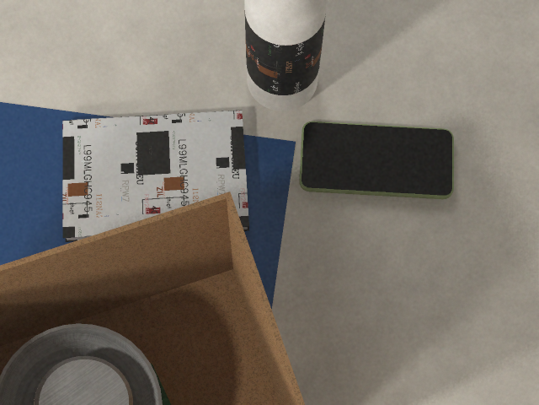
Query: Can you tell how far the point at (297, 270) is from the camera, in mm?
Result: around 1050mm
Query: The book seen at (148, 168) is how far from the phone seen at (376, 160), in mm?
Result: around 235mm
Query: So how far away from us is the point at (302, 300) in this picture, in mm?
Result: around 1040mm
Query: hey which is further back, the point at (67, 390) or the phone seen at (376, 160)
Result: the phone seen at (376, 160)
Query: Estimate depth: the book seen at (148, 168). I need it in mm.
Result: around 1068mm
Query: Not the pixel distance, the real one: how far is the point at (302, 300) from the point at (297, 270), in mm?
Result: around 32mm
Query: Tell me how far it is between the point at (157, 118) and the point at (237, 149). I need it in mm.
Result: around 90mm
Query: If you measured straight from the point at (338, 123) to the point at (67, 390) with a ruler, what would you get, in mm?
Result: around 396mm
